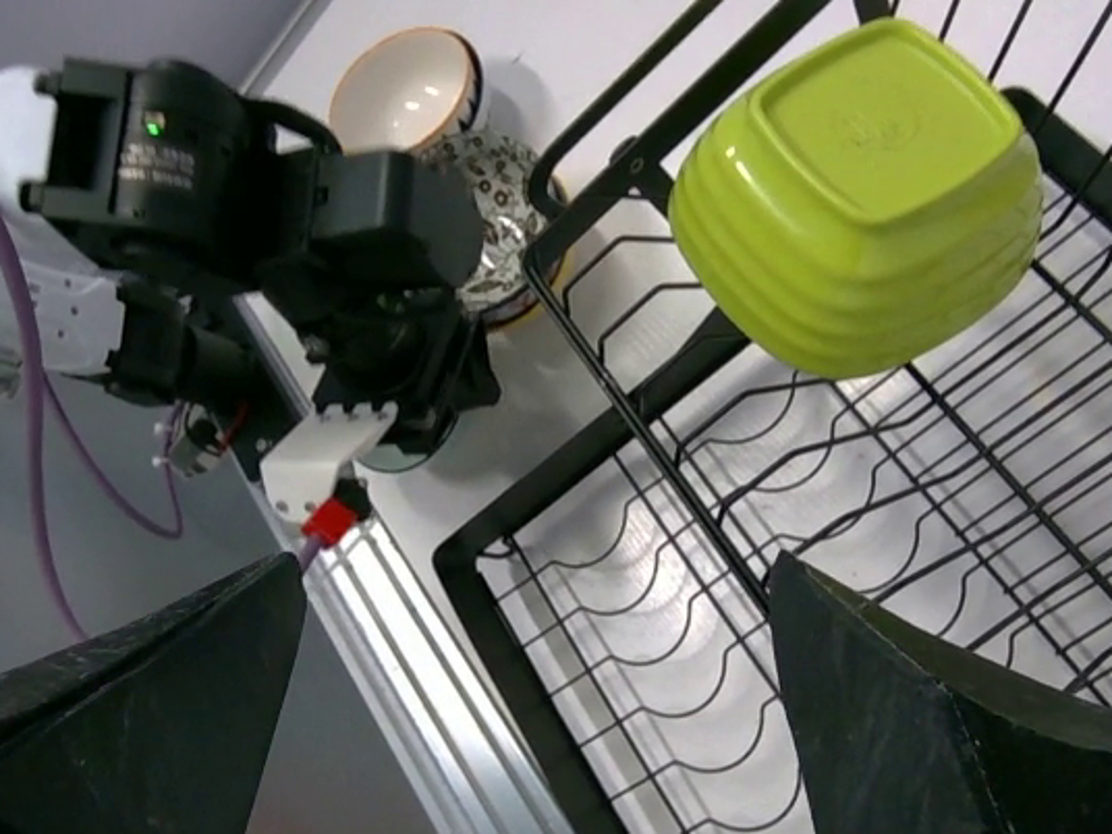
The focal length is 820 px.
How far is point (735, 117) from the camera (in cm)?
23.6
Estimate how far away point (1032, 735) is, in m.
0.069
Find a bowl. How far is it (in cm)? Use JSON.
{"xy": [857, 208], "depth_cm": 21.3}
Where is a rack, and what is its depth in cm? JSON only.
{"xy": [1005, 488], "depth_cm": 41.4}
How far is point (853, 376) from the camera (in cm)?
24.5
